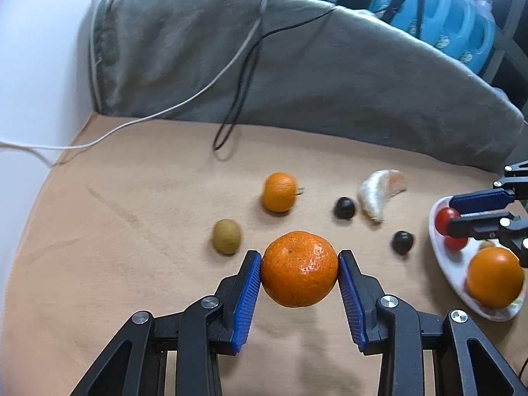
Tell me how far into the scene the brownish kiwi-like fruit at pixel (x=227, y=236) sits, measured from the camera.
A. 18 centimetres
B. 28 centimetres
A
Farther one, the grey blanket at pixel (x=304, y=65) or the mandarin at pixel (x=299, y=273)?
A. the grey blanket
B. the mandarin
A
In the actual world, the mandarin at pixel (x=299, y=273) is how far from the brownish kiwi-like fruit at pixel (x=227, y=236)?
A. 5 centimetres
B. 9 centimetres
B
